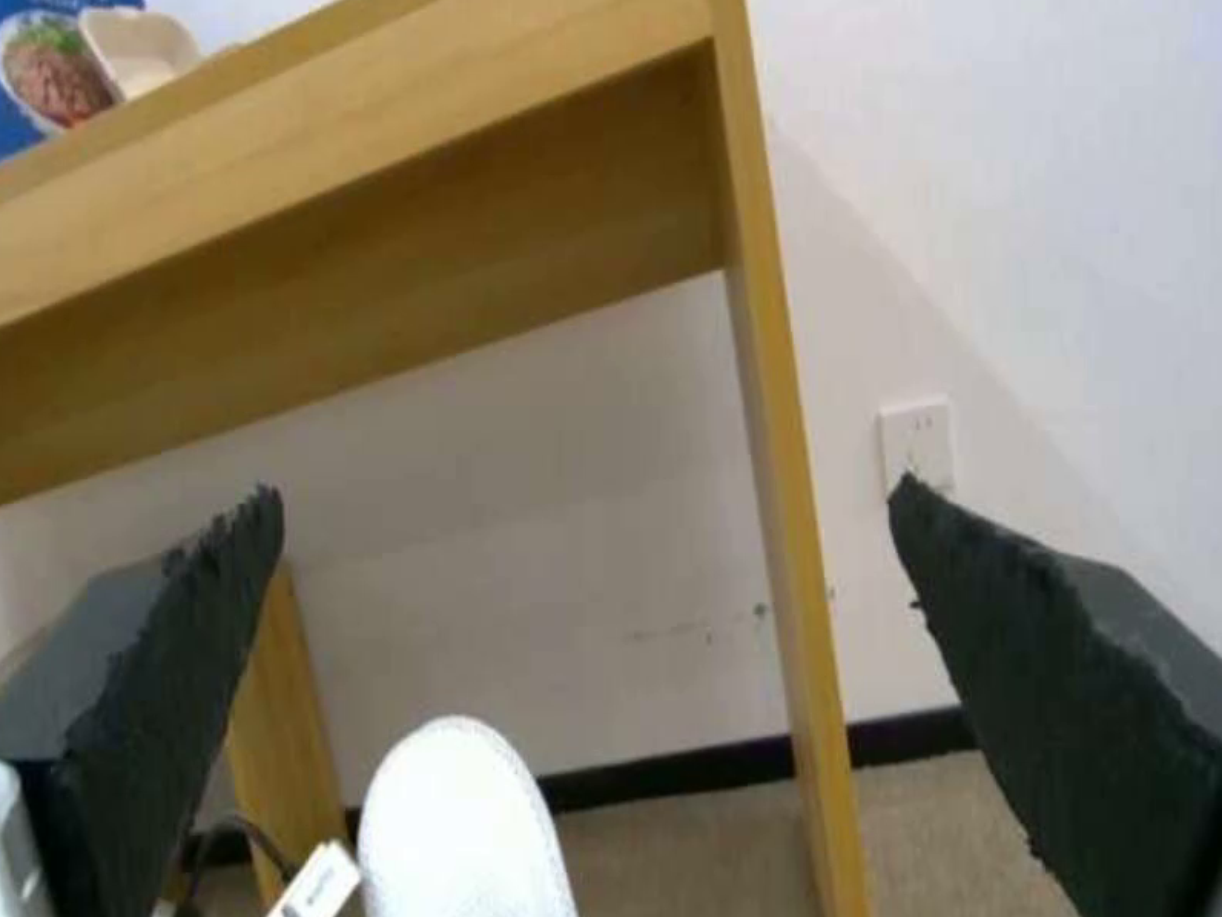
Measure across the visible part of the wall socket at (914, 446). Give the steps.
Real span ≈ 9.6 cm
Edge pixels: (876, 449), (951, 444)
Span in pixels = √((951 - 876)² + (449 - 444)²) = 75 px
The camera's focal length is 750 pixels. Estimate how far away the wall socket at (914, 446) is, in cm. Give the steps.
Distance = focal length × real span / span in pixels = 750 × 9.6 / 75 = 96.0 cm
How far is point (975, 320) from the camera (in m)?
0.972
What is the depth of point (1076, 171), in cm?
91.7
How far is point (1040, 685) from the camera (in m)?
0.092
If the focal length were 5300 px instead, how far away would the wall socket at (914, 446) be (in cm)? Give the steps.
Distance = focal length × real span / span in pixels = 5300 × 9.6 / 75 = 678.4 cm
